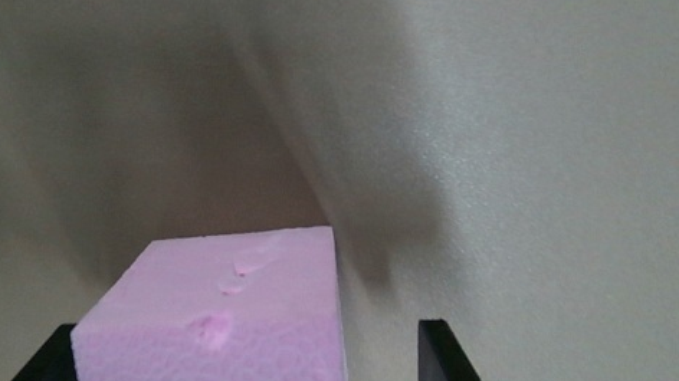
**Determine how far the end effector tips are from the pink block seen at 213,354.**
roughly 4.7 cm

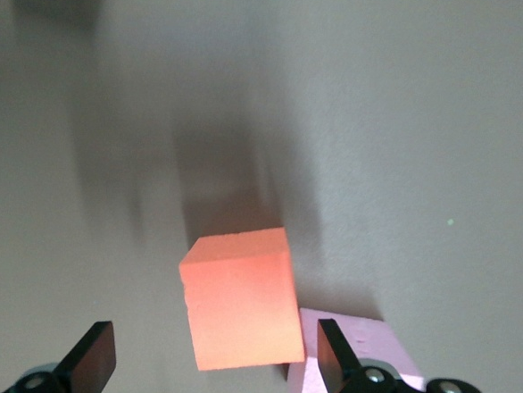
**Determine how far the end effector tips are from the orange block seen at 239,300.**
roughly 2.0 cm

